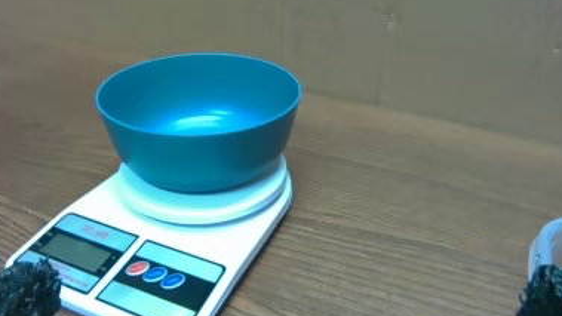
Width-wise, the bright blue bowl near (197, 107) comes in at 14cm.
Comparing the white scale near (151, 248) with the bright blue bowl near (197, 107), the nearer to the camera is the white scale.
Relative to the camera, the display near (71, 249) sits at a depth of 34cm.
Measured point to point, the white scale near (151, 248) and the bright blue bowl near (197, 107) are 17cm apart.
